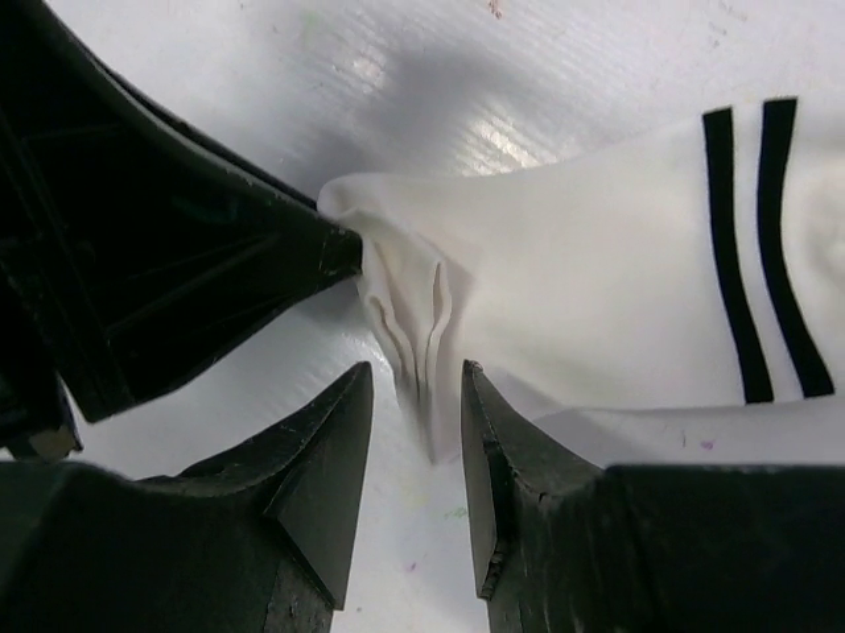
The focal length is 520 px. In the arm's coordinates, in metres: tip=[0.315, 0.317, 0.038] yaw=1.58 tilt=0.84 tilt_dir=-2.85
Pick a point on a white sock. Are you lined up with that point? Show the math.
White sock: at (600, 276)
Going straight down, the gripper lands at: (433, 367)
Offset right in the picture ~ 0.049 m
Offset up in the picture ~ 0.029 m
Picture right, in the arm's axes = (cos(yaw), sin(yaw)) = (cos(1.58), sin(1.58)) = (-0.009, 1.000)
Picture up, in the arm's axes = (-sin(yaw), cos(yaw)) = (-1.000, -0.009)
Move = offset right * picture right + offset up * picture up = 0.049 * (-0.009, 1.000) + 0.029 * (-1.000, -0.009) = (-0.029, 0.049) m
New position = tip + move = (0.315, 0.317) + (-0.029, 0.049) = (0.286, 0.366) m
Distance to move = sqrt((-0.029)**2 + 0.049**2) = 0.057 m
Lined up (within 0.02 m)? 0.057 >= 0.02, so no
